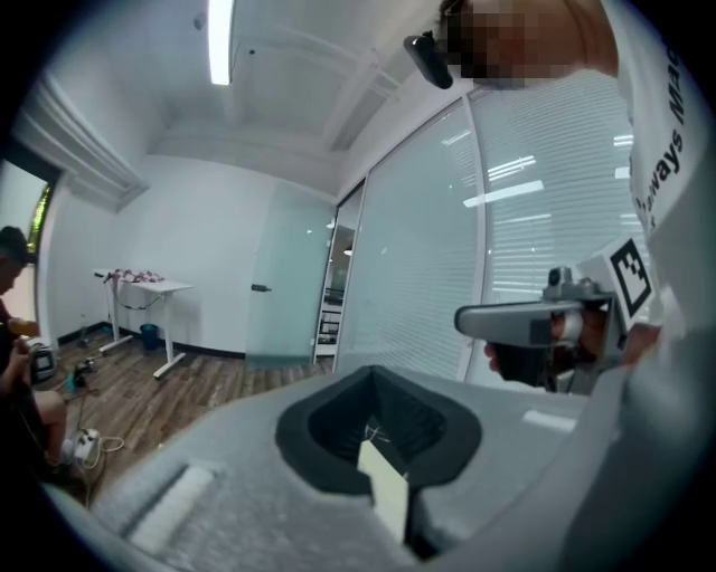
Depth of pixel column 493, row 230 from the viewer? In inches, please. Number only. 19
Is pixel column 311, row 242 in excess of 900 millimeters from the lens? yes
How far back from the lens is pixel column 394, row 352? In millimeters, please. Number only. 836
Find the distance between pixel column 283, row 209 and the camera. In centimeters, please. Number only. 190
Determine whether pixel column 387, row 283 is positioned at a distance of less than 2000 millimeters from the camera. yes
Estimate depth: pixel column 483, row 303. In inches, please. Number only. 20
